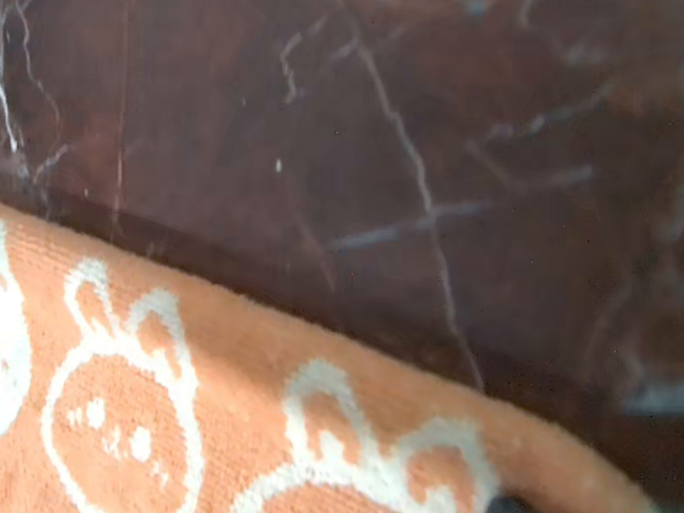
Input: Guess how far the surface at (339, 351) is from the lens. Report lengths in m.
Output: 0.117 metres
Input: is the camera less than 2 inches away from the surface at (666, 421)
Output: No
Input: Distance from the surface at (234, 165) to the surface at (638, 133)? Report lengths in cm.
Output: 7.0 centimetres
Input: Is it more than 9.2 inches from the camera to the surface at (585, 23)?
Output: No
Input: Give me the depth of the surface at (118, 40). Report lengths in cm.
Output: 13.4 centimetres
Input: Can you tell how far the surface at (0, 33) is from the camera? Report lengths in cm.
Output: 14.9 centimetres
